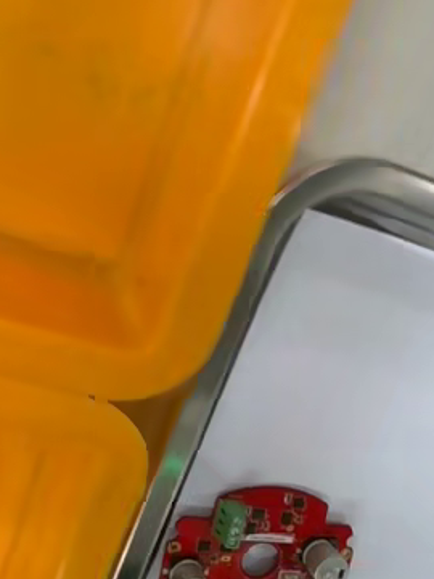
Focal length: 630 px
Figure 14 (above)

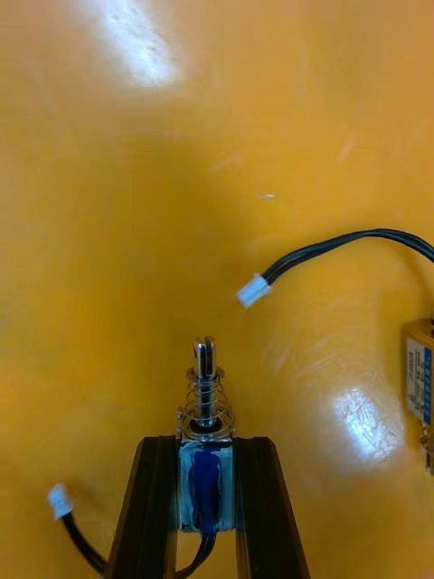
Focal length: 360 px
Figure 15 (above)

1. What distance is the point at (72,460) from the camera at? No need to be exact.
From the lens, the point at (72,460) is about 115 mm away.
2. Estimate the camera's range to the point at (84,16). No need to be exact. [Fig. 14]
The point at (84,16) is at a depth of 201 mm.
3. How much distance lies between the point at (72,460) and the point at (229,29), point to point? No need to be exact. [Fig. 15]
As the crow flies, the point at (72,460) to the point at (229,29) is 131 mm.
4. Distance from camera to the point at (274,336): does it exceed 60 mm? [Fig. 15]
Yes.
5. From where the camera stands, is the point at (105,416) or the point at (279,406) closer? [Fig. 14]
Between the point at (105,416) and the point at (279,406), the one that comes first in depth is the point at (105,416).
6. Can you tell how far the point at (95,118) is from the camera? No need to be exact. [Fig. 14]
The estimated depth of the point at (95,118) from the camera is 212 mm.
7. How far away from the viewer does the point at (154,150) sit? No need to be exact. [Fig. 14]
The camera sees the point at (154,150) at a depth of 220 mm.
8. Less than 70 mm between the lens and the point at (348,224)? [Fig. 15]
No.
